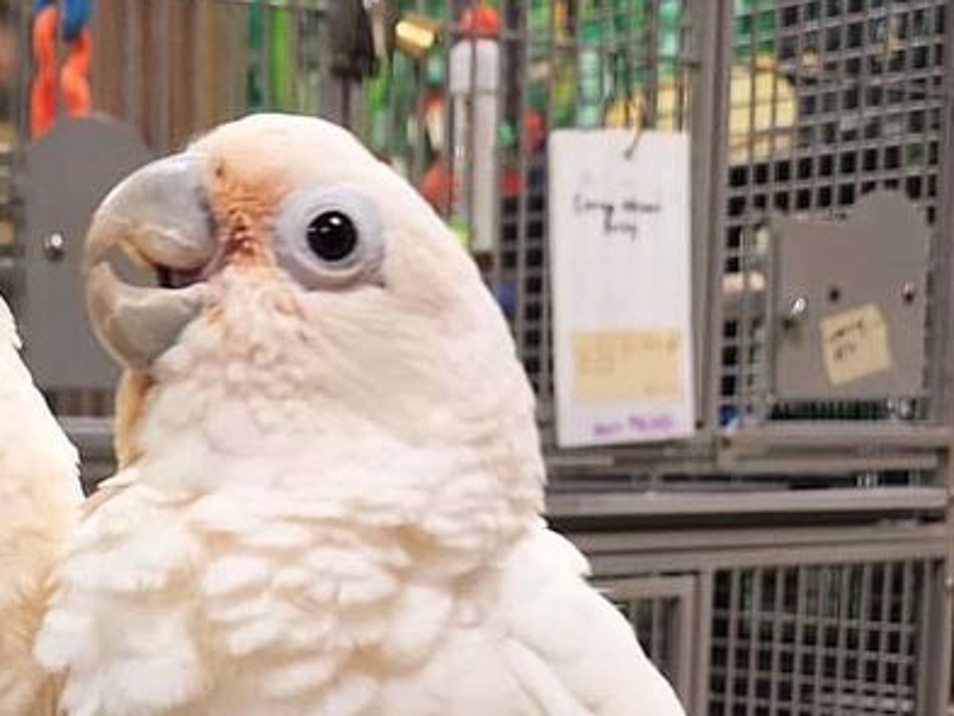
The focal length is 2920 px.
To fit around the price tag at pixel 620,285, the fingers should spread 4.8 cm.
Judging from the image, the price tag at pixel 620,285 is about 10.9 cm long.
